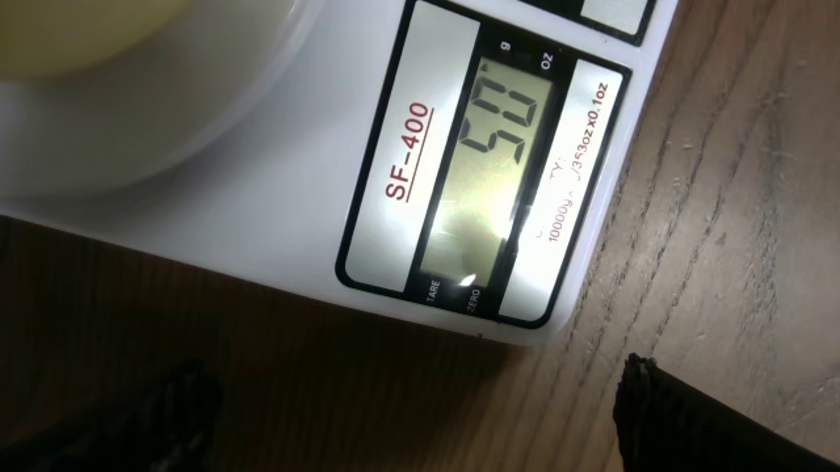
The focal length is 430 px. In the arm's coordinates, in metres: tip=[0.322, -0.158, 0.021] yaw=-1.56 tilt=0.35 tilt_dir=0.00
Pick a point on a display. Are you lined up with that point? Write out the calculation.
Display: at (508, 97)
Where the gripper would land: (418, 339)
Error right in the image ≈ 0.021 m
Error up in the image ≈ 0.066 m
Image right, in the arm's axes = (cos(yaw), sin(yaw)) = (cos(-1.56), sin(-1.56)) = (0.011, -1.000)
Image up, in the arm's axes = (-sin(yaw), cos(yaw)) = (1.000, 0.011)
Move = error right * image right + error up * image up = 0.021 * (0.011, -1.000) + 0.066 * (1.000, 0.011) = (0.066, -0.020) m
Goal = tip + move = (0.322, -0.158) + (0.066, -0.020) = (0.388, -0.178) m
Length of the move = sqrt(0.066^2 + (-0.020)^2) = 0.069 m
Lined up (within 0.02 m)? 0.069 >= 0.02, so no
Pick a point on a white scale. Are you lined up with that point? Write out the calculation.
White scale: at (398, 197)
Where the gripper would land: (418, 339)
Error right in the image ≈ -0.006 m
Error up in the image ≈ 0.042 m
Image right, in the arm's axes = (cos(yaw), sin(yaw)) = (cos(-1.56), sin(-1.56)) = (0.011, -1.000)
Image up, in the arm's axes = (-sin(yaw), cos(yaw)) = (1.000, 0.011)
Move = error right * image right + error up * image up = -0.006 * (0.011, -1.000) + 0.042 * (1.000, 0.011) = (0.042, 0.006) m
Goal = tip + move = (0.322, -0.158) + (0.042, 0.006) = (0.364, -0.152) m
Length of the move = sqrt(0.042^2 + 0.006^2) = 0.042 m
Lined up (within 0.02 m)? 0.042 >= 0.02, so no
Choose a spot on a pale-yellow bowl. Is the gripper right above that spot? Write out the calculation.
Pale-yellow bowl: at (62, 34)
Where the gripper would land: (418, 339)
Error right in the image ≈ -0.062 m
Error up in the image ≈ 0.071 m
Image right, in the arm's axes = (cos(yaw), sin(yaw)) = (cos(-1.56), sin(-1.56)) = (0.011, -1.000)
Image up, in the arm's axes = (-sin(yaw), cos(yaw)) = (1.000, 0.011)
Move = error right * image right + error up * image up = -0.062 * (0.011, -1.000) + 0.071 * (1.000, 0.011) = (0.070, 0.063) m
Goal = tip + move = (0.322, -0.158) + (0.070, 0.063) = (0.392, -0.095) m
Length of the move = sqrt(0.070^2 + 0.063^2) = 0.094 m
Lined up (within 0.02 m)? 0.094 >= 0.02, so no
